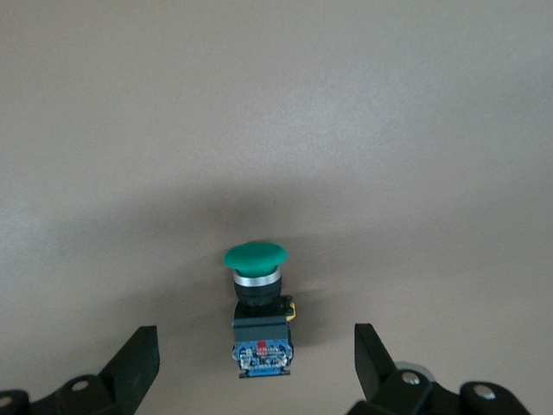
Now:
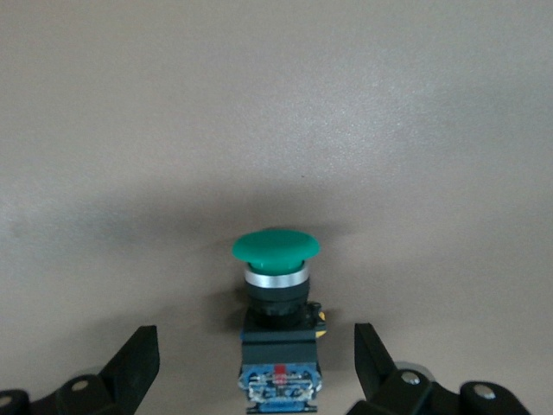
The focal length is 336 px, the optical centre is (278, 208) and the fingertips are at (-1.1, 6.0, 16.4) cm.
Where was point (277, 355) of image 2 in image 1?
[259, 334]
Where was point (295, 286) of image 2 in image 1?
[270, 284]
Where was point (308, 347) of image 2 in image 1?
[282, 328]
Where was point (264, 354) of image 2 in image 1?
[250, 334]
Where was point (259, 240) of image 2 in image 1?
[242, 252]
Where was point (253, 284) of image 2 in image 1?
[239, 284]
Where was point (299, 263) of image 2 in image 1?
[272, 267]
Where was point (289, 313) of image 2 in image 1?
[267, 304]
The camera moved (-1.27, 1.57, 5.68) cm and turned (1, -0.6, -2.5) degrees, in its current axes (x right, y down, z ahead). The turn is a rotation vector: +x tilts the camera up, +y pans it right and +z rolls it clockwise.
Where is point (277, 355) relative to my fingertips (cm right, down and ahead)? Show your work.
In image 1: (259, 334)
Lens distortion: small
Corrected for the turn = (259, 334) rotated by (-1, 0.6, 2.5) degrees = (257, 340)
Parallax in x = 257 − 277 = -20 px
Pixels from centre = 257 − 278 = -21 px
Depth = (focal length × move right − pixels from centre × move ahead) ÷ parallax = (336 × (-1.27) − (-21) × 5.68) ÷ (-20) = (-426.72 − (-119.28)) ÷ (-20) = -307.44 ÷ (-20) = 15.4 cm
Right of the camera = (x − centre x) × depth ÷ focal length = (277 − 278) × 15.4 ÷ 336 = 0.0 cm
Down from the camera = (y − centre y) × depth ÷ focal length = (355 − 208) × 15.4 ÷ 336 = 6.7 cm
Offset = (right, down, depth) − fingertips = (0.0, 6.7, 15.4) − (-1.1, 6.0, 16.4) = (1.1, 0.7, -1.0) cm
Would the fingertips close on that exact spot? yes
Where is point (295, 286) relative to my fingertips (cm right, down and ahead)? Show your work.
In image 1: (270, 284)
Lens distortion: small
Corrected for the turn = (270, 284) rotated by (-1, 0.6, 2.5) degrees = (270, 290)
Parallax in x = 270 − 295 = -25 px
Pixels from centre = 270 − 278 = -8 px
Depth = (focal length × move right − pixels from centre × move ahead) ÷ parallax = (336 × (-1.27) − (-8) × 5.68) ÷ (-25) = (-426.72 − (-45.44)) ÷ (-25) = -381.28 ÷ (-25) = 15.3 cm
Right of the camera = (x − centre x) × depth ÷ focal length = (295 − 278) × 15.3 ÷ 336 = 0.8 cm
Down from the camera = (y − centre y) × depth ÷ focal length = (286 − 208) × 15.3 ÷ 336 = 3.6 cm
Offset = (right, down, depth) − fingertips = (0.8, 3.6, 15.3) − (-1.1, 6.0, 16.4) = (1.9, -2.4, -1.1) cm
Would the fingertips close on that exact spot? no
